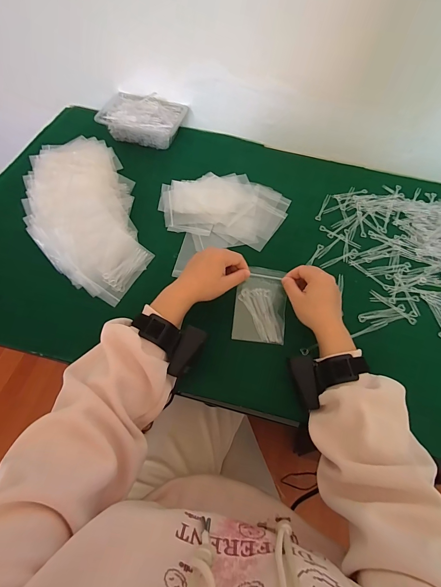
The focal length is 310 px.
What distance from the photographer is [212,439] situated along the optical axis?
553 mm

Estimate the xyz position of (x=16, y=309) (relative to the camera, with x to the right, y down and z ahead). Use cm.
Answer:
(-40.1, 3.2, 61.9)

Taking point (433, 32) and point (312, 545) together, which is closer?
point (312, 545)

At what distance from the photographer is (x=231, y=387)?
20.51 inches

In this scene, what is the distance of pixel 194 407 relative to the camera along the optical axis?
554 millimetres

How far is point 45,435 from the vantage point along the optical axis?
12.86 inches

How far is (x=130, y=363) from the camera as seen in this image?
1.233 feet

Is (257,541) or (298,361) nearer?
(257,541)

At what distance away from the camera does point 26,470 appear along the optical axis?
287 mm

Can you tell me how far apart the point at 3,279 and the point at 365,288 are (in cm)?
65.8

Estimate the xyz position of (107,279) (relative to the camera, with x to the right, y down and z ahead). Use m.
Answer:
(-0.182, -0.022, 0.510)

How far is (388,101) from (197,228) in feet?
1.61

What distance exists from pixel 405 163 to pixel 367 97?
170mm

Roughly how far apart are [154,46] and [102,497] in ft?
2.72

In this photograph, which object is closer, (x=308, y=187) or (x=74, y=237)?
(x=74, y=237)

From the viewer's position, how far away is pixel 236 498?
0.45m

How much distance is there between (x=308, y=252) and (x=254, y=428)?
0.37 metres

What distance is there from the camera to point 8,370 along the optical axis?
1133 mm

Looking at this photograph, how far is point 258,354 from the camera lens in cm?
52.1

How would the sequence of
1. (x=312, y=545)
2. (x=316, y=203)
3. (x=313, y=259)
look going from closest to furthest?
(x=312, y=545), (x=313, y=259), (x=316, y=203)

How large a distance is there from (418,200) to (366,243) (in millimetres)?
184

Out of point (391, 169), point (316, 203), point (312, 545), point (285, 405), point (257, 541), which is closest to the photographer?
point (257, 541)

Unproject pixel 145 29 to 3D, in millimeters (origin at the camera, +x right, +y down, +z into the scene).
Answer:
(-156, -551, 666)
